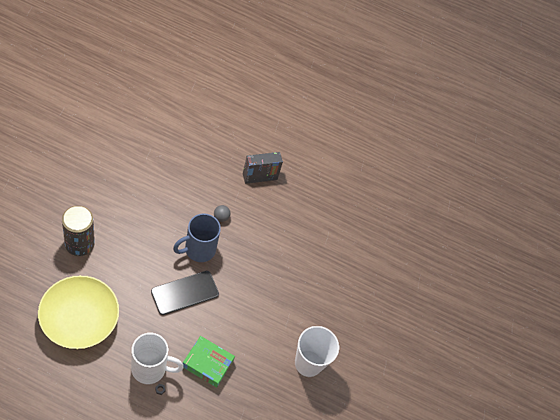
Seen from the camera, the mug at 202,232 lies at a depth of 1.97 metres.
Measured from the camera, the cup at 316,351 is 1.87 metres away.
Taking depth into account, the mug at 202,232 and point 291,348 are 0.34 metres apart.
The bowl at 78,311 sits 1.83 metres from the camera.
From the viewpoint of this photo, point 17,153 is 2.01 metres away.
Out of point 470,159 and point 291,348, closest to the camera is point 291,348.
